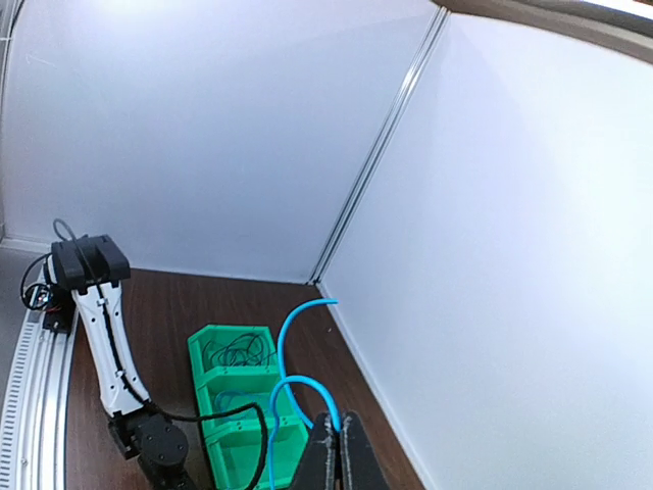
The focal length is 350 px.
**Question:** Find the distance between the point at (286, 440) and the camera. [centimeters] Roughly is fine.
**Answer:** Roughly 61 cm from the viewpoint.

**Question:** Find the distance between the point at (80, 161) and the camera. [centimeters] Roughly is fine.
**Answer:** Roughly 67 cm from the viewpoint.

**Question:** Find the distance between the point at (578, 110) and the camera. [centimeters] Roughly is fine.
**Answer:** Roughly 49 cm from the viewpoint.

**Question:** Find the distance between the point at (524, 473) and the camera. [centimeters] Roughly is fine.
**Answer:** Roughly 48 cm from the viewpoint.

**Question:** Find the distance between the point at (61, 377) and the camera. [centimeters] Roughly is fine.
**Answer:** Roughly 49 cm from the viewpoint.

